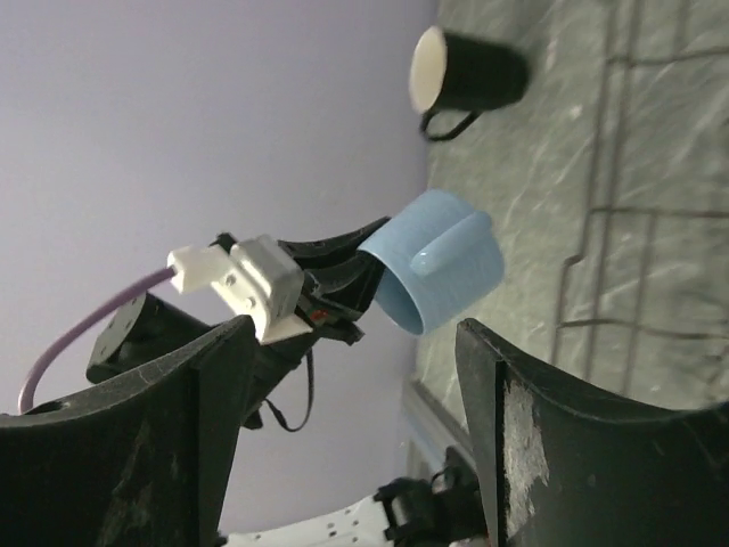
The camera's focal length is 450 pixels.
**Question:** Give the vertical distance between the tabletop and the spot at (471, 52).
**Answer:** 80mm.

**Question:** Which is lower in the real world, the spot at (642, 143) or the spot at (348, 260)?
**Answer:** The spot at (642, 143).

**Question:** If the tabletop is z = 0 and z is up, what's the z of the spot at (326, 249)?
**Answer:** 252mm.

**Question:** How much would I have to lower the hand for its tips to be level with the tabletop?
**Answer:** 285mm.

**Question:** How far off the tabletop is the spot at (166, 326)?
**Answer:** 366mm.

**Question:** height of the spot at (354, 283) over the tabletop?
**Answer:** 233mm.

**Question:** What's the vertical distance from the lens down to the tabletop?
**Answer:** 329mm.

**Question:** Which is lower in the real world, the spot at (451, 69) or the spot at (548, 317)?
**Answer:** The spot at (548, 317).

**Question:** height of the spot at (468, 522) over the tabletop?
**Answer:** 38mm.

